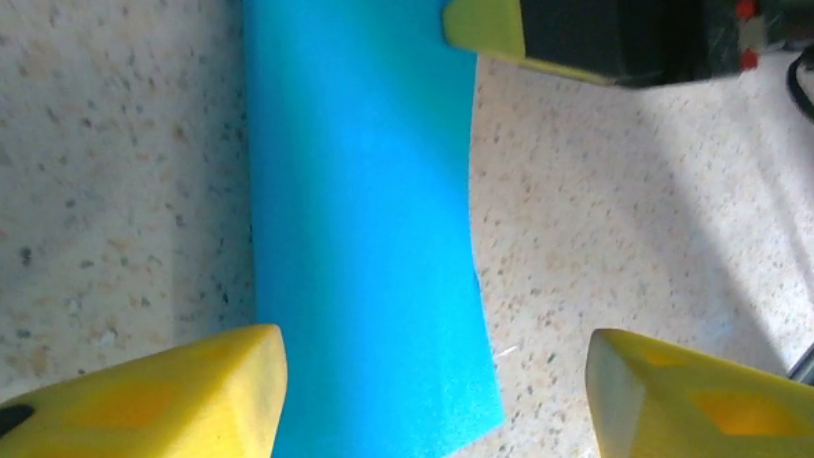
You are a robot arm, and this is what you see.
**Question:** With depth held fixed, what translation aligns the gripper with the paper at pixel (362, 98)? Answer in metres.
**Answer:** Left 0.026 metres; up 0.008 metres

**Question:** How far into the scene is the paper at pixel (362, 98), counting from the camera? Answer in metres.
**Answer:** 0.185 metres

